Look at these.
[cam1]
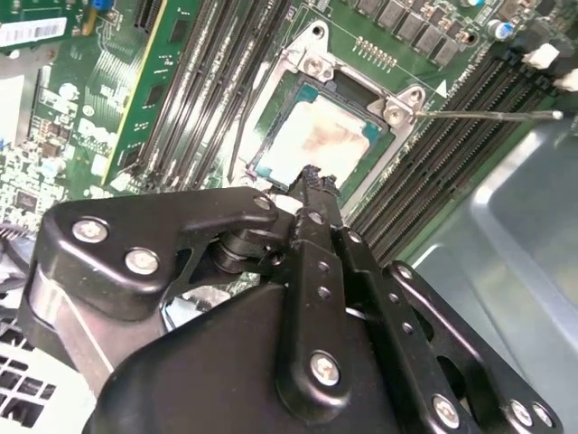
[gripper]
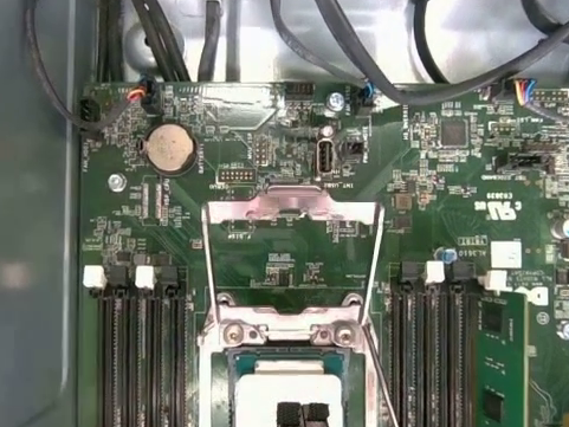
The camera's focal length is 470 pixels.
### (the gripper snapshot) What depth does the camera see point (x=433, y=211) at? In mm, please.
Approximately 205 millimeters.

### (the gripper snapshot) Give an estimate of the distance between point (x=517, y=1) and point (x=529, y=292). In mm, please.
The distance is about 137 millimeters.

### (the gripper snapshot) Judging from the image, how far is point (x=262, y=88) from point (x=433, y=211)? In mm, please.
92 millimeters or so.

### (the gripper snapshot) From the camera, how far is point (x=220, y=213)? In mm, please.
It's about 192 millimeters away.

